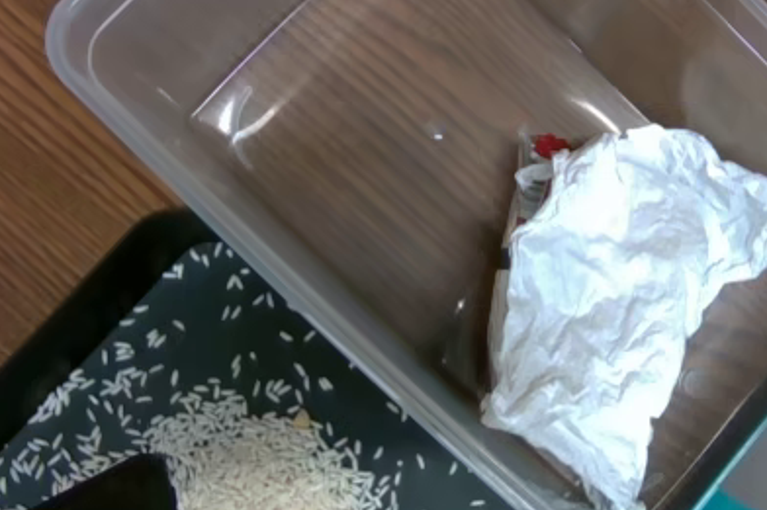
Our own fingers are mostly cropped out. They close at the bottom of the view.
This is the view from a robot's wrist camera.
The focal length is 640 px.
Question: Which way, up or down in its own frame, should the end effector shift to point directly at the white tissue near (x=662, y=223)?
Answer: down

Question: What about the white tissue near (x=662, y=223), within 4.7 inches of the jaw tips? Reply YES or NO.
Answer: NO

